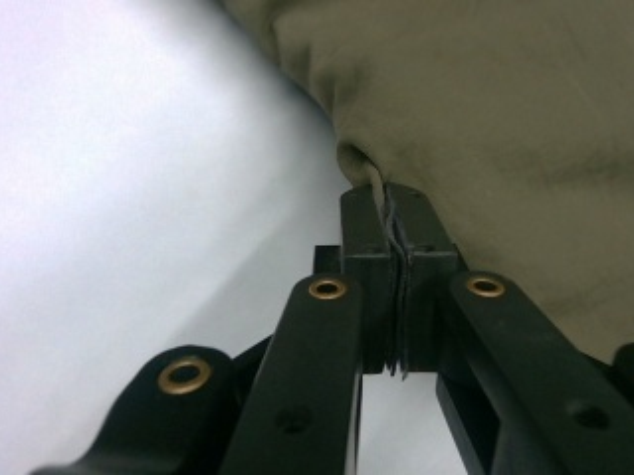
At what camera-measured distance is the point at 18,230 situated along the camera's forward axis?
0.140 meters

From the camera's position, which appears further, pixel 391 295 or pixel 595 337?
pixel 595 337

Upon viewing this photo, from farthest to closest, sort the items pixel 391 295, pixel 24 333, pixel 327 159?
pixel 327 159 > pixel 24 333 > pixel 391 295

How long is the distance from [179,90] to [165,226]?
5.6cm

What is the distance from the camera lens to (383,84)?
142 mm

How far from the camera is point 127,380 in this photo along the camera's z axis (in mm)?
127

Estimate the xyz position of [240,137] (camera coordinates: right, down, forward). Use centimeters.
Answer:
(-2.8, -3.7, 16.1)

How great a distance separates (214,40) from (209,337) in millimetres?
118

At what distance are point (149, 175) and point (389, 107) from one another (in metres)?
0.084

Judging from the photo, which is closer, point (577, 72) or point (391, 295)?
point (391, 295)

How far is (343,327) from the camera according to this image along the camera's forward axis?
0.069 meters

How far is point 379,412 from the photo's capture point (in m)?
0.131

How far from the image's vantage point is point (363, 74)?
0.141 m

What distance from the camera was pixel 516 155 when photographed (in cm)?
15.0

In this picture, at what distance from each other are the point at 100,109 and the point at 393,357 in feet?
0.443

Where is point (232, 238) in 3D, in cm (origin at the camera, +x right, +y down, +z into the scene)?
(-2.8, 0.0, 14.6)

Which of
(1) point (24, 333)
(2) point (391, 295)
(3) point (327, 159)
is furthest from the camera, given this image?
(3) point (327, 159)

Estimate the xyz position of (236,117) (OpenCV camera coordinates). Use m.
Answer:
(-0.030, -0.045, 0.164)

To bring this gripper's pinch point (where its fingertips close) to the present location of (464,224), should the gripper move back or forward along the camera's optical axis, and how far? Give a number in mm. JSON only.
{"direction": "forward", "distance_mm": 30}

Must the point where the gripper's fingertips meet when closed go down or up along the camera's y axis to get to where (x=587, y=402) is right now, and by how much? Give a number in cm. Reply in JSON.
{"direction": "down", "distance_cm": 1.9}

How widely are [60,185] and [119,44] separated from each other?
6.2 centimetres

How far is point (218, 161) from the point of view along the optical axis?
156 millimetres

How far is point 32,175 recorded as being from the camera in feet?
0.482

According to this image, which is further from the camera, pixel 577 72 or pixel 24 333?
pixel 577 72

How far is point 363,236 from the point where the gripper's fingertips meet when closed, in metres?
0.020

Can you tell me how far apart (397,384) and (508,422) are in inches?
3.23

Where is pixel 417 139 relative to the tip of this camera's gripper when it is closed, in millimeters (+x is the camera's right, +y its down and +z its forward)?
(15, -34, 28)
